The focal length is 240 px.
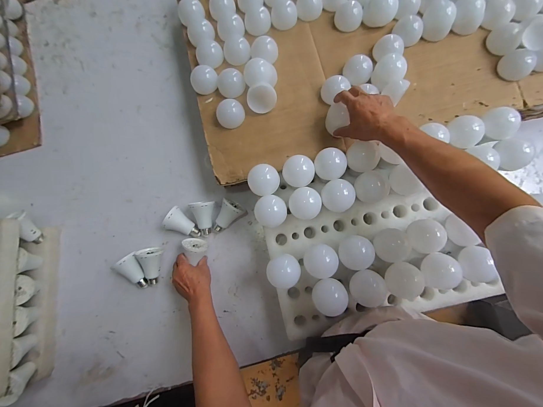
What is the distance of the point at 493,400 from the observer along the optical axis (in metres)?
0.183

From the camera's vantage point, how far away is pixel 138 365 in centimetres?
58.1

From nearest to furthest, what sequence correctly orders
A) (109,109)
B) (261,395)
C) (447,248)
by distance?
(447,248) < (109,109) < (261,395)

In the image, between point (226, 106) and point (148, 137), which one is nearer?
point (226, 106)

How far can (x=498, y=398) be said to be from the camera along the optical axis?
18.2cm

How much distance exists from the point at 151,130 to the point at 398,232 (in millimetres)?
682

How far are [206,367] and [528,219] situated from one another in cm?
48.3

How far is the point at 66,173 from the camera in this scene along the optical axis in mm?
649

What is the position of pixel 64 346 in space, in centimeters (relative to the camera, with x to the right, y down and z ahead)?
(-52.5, 36.4, 59.8)

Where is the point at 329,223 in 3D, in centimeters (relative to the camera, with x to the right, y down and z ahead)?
(13.4, 4.6, 54.1)

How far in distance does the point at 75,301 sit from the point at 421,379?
2.468 ft

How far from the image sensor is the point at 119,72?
0.718 m

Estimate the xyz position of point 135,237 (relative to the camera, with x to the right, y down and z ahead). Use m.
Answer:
(-0.365, 0.092, 0.633)

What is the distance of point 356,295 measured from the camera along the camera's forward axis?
0.444m

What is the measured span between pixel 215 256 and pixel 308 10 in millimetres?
657

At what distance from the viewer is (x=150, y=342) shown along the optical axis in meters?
0.581

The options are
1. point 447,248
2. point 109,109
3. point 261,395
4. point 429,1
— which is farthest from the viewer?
point 261,395

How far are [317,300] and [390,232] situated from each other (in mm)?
195

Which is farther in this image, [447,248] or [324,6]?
[324,6]

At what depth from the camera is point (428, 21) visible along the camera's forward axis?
54.7 cm

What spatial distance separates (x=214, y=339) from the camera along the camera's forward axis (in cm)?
41.8

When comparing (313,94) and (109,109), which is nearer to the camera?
(313,94)

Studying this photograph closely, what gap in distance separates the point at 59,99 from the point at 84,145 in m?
0.189
